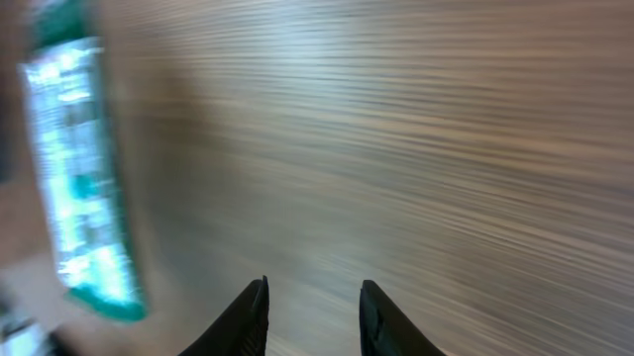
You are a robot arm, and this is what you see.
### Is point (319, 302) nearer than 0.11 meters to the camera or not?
No

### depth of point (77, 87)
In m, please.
Roughly 0.268 meters

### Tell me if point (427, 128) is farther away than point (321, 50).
No

